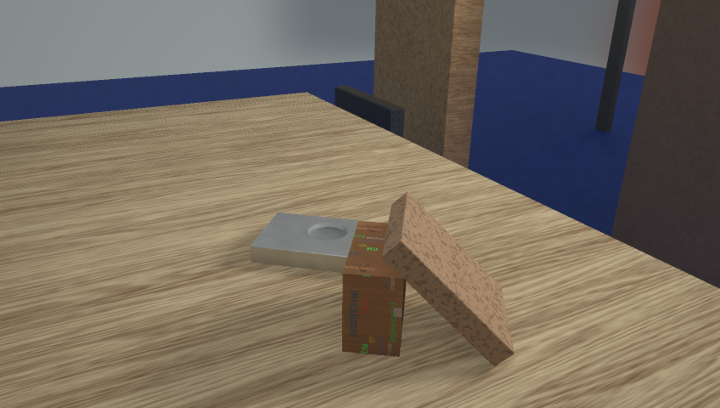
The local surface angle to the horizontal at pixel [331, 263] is 90°.
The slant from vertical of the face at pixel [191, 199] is 90°.
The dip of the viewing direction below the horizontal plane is 23°.
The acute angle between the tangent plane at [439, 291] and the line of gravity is 0°.
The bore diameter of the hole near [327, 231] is 3.3 centimetres.
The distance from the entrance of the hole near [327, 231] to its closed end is 0.4 centimetres.
